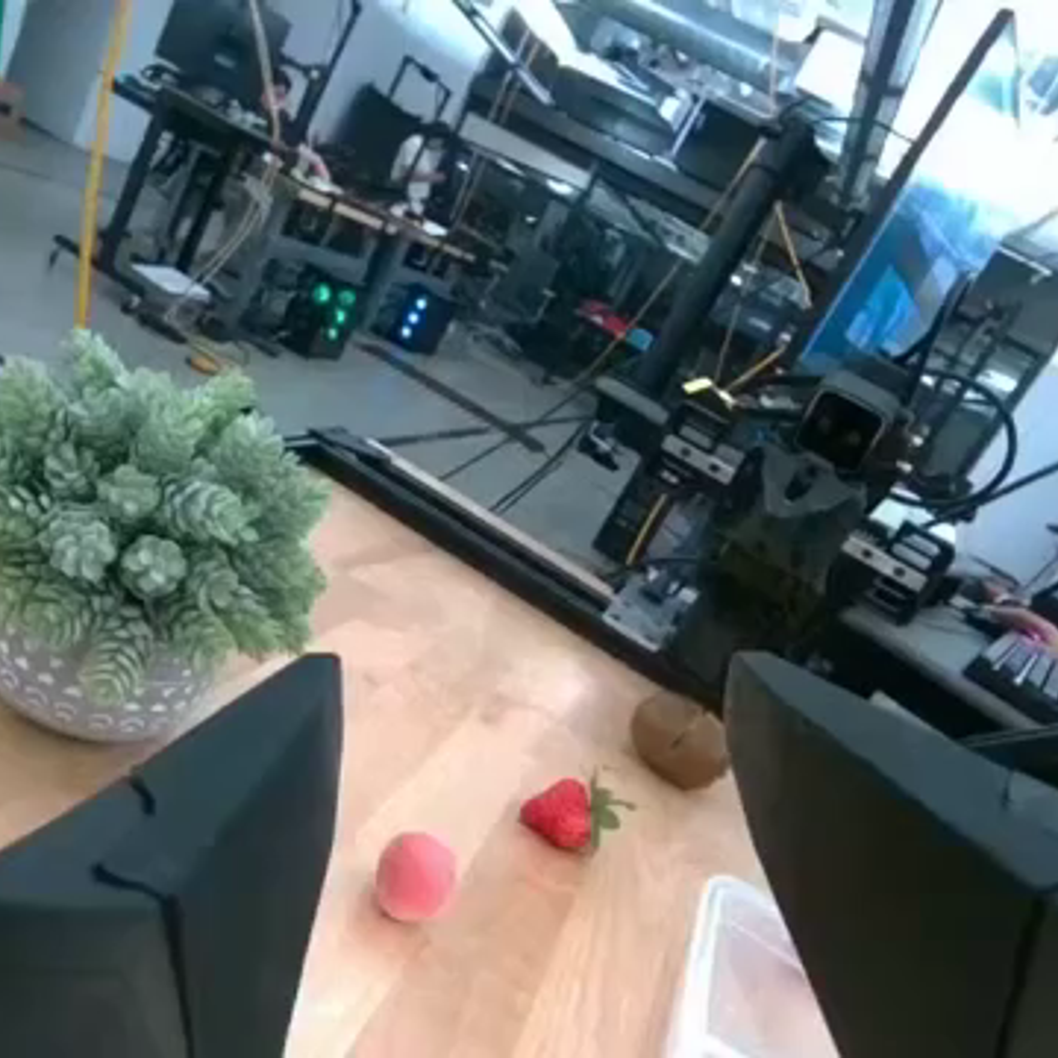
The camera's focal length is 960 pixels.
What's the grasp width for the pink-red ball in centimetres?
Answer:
about 2.9cm
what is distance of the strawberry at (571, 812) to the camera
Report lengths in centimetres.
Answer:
about 46.1cm
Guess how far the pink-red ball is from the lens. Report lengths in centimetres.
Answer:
about 35.8cm
